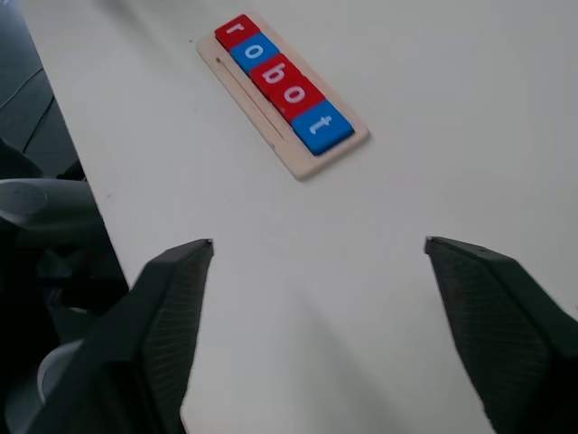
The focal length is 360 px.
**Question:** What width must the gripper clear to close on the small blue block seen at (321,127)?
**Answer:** about 0.032 m

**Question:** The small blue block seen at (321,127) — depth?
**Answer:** about 0.233 m

